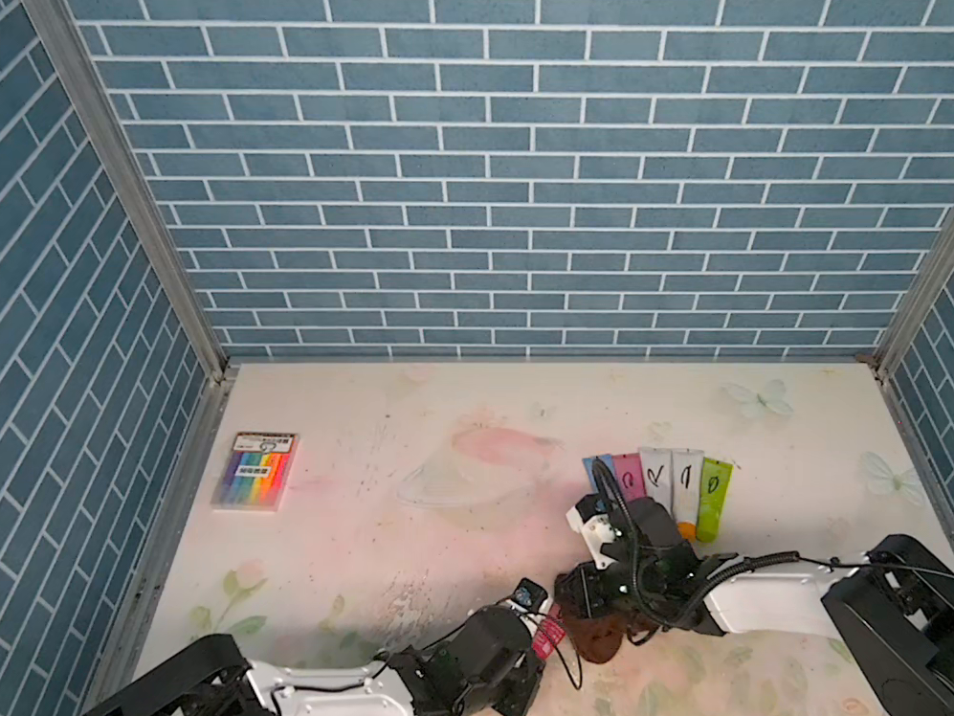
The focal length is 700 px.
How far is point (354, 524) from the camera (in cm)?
104.0
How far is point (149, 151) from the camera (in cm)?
96.7
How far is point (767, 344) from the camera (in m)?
1.256
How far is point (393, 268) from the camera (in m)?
1.119
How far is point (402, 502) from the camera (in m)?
1.053
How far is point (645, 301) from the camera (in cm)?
116.9
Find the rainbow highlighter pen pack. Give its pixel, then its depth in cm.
(256, 468), 106.9 cm
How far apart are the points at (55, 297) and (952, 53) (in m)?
1.142
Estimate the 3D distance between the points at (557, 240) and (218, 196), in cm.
49.8
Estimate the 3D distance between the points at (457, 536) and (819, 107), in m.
0.760
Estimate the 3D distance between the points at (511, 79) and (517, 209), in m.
0.187
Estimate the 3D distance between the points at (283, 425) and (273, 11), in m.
0.583
